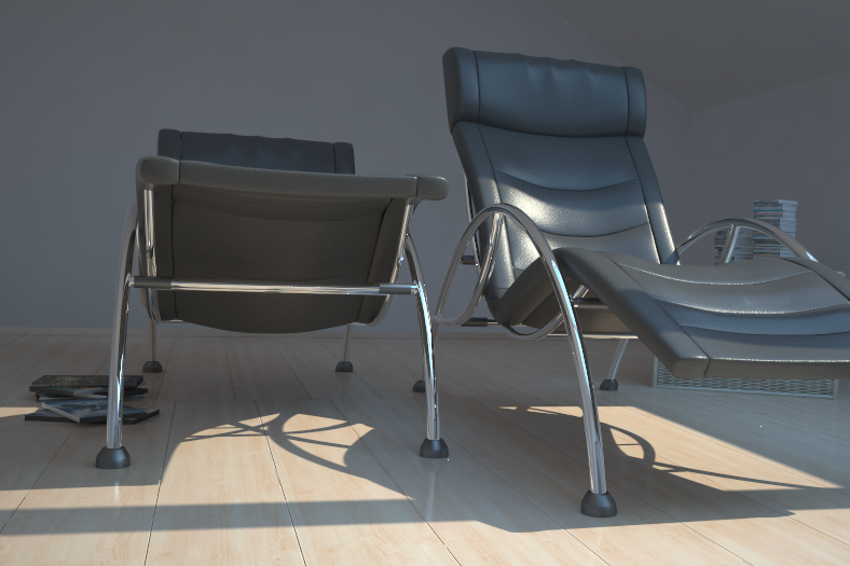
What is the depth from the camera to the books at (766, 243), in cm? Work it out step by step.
Edge pixels: (774, 199), (774, 257)
Real span parallel to the image plane ≈ 24.4 cm
Span in pixels = 257 − 199 = 58 px
Focal length ≈ 960 px
Distance = focal length × real span ÷ span in pixels = 960 × 24.4 ÷ 58 = 403.9 cm
